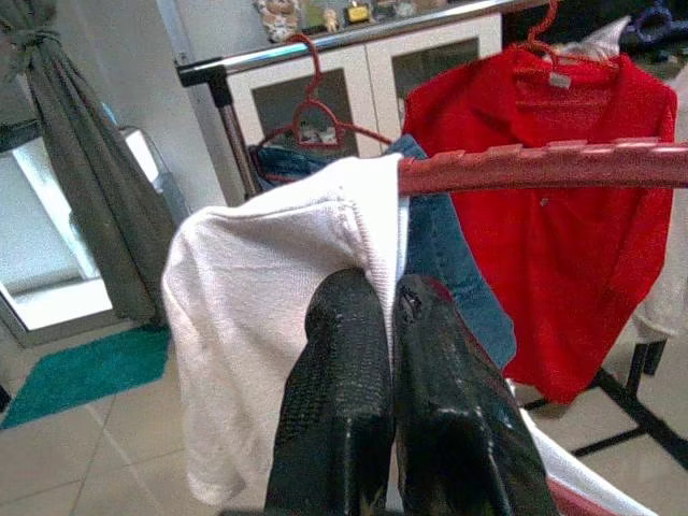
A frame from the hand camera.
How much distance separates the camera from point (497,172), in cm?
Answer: Roughly 9.1 centimetres
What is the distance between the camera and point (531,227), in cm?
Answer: Roughly 67.2 centimetres
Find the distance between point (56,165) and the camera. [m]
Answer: Roughly 1.193 metres
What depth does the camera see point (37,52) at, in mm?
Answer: Roughly 1095 millimetres
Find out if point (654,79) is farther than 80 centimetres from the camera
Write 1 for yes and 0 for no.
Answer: 0
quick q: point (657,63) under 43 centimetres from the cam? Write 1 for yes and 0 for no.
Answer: 0
